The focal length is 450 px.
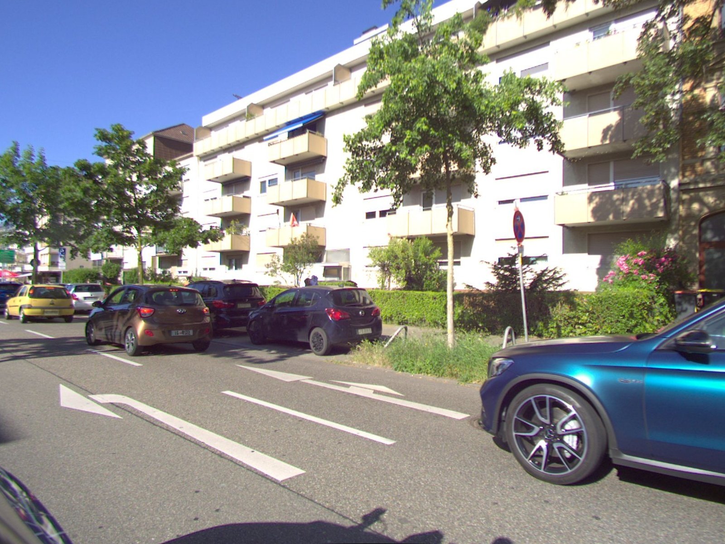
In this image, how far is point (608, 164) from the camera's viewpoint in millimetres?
17199

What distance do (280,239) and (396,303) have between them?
15.6m

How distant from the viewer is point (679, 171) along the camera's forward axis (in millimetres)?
15542

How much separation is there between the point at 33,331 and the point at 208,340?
8543 mm

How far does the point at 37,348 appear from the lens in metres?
10.3

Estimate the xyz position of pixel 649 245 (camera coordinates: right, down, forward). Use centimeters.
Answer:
(932, -82, 1436)

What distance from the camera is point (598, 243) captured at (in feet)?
57.1

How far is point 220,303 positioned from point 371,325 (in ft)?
15.7

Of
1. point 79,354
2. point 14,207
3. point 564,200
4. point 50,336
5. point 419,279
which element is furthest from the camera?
point 14,207

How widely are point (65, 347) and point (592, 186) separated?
18.1 m

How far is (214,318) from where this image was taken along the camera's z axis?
10.0m

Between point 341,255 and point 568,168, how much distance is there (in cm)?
1354

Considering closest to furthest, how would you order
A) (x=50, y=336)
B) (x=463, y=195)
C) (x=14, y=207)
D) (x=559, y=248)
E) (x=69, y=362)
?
(x=69, y=362) < (x=50, y=336) < (x=559, y=248) < (x=463, y=195) < (x=14, y=207)

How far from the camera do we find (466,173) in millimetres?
9393

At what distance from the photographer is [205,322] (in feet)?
32.0

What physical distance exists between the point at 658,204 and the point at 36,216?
32231 millimetres

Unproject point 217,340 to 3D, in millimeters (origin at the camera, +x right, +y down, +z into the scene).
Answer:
(-3159, 1450, 9968)

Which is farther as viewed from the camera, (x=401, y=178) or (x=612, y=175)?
(x=612, y=175)

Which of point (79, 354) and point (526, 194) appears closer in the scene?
point (79, 354)

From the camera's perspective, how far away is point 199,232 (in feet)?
56.3

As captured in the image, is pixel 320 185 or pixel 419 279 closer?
pixel 419 279

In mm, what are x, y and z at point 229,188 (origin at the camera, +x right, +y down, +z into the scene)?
(-10433, -6414, 36023)

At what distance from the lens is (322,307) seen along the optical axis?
32.4 ft
